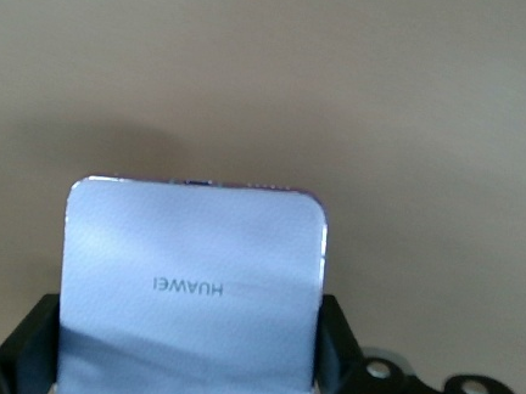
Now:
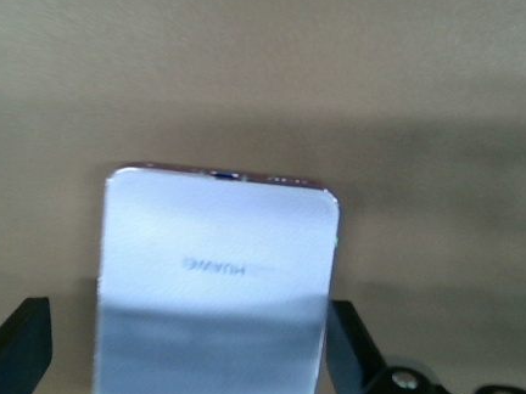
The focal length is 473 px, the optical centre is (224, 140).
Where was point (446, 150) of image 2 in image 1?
out of view
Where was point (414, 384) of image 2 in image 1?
on the gripper
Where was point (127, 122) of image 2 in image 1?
out of view
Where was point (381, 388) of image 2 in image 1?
on the gripper
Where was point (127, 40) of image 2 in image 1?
out of view
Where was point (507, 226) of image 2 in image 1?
out of view
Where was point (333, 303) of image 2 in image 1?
on the gripper
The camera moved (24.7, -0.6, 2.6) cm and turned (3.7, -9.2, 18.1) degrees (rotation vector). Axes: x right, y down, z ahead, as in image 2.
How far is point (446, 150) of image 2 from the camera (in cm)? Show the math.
In image 1: out of view, so can't triangulate
Depth by eye ~ 16.2 cm
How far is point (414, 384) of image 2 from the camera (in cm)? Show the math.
In image 1: it moves with the camera, so can't triangulate
Depth by eye ~ 10.1 cm
